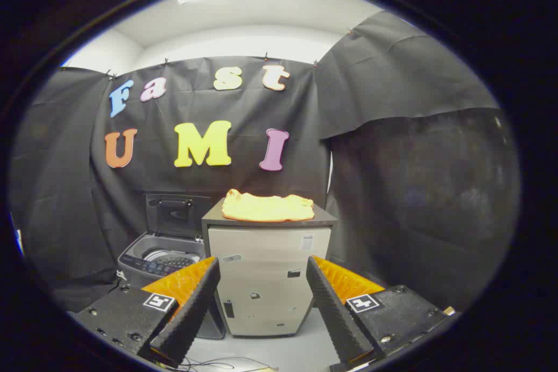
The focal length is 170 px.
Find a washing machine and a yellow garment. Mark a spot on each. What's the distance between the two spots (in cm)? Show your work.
Washing machine: pixel (168, 249), depth: about 69.1 cm
Yellow garment: pixel (244, 207), depth: about 49.7 cm
Difference across the image: about 49.2 cm
Depth difference = 69.1 - 49.7 = 19.4 cm
Total distance = sqrt(difference across the image^2 + depth difference^2) = sqrt(49.2^2 + 19.4^2) = 52.9 cm
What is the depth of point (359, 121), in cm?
66.7
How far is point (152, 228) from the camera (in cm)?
70.5
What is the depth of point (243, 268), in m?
0.468
